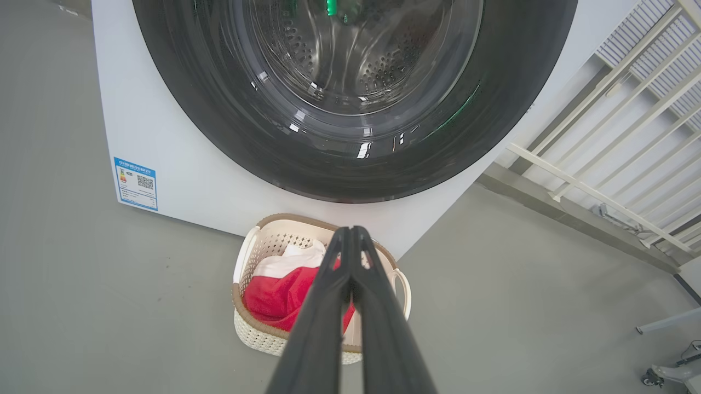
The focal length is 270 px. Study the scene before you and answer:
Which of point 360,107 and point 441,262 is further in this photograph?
point 441,262

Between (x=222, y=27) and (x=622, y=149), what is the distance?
191.1cm

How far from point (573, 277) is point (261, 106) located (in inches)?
52.02

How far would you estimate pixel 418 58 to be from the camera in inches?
13.97

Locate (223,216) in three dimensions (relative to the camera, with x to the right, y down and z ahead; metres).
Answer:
(-0.246, 0.054, 0.513)

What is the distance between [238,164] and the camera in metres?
0.409

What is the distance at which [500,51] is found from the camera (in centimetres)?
30.9

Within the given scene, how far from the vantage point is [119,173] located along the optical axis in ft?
1.473

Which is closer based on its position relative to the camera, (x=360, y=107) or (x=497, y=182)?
(x=360, y=107)

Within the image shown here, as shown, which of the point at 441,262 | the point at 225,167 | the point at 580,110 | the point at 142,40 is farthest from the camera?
the point at 580,110

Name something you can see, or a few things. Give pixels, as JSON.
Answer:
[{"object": "perforated steel drum", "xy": [351, 60]}]

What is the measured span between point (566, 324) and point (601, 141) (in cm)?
108.3

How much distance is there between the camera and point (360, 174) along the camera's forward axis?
1.346 feet

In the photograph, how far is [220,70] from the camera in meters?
0.328

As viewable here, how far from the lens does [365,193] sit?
0.424 m

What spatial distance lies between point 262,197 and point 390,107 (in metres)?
0.272

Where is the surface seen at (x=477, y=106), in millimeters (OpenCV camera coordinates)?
(167, -109, 346)

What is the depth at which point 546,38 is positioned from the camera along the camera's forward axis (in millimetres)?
287
